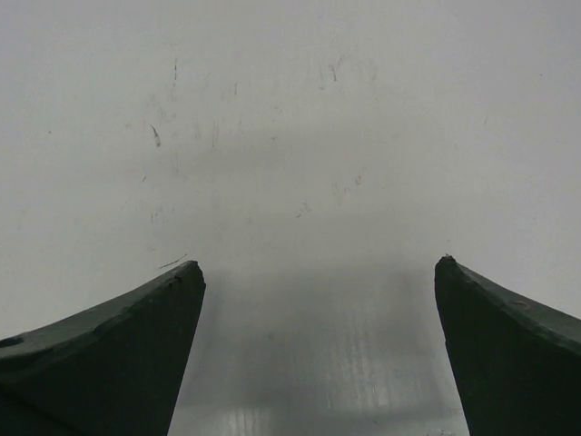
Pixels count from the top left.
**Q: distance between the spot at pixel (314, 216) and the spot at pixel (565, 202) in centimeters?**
Roughly 13.0 cm.

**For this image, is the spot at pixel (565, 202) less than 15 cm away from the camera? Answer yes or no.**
No.

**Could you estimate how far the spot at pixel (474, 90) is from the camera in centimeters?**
Roughly 21.7 cm.

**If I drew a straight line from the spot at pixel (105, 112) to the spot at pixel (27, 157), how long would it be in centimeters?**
Roughly 4.5 cm.

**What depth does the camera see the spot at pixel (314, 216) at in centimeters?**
Roughly 19.3 cm.

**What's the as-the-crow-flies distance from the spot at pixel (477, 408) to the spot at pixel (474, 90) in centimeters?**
Roughly 17.8 cm.

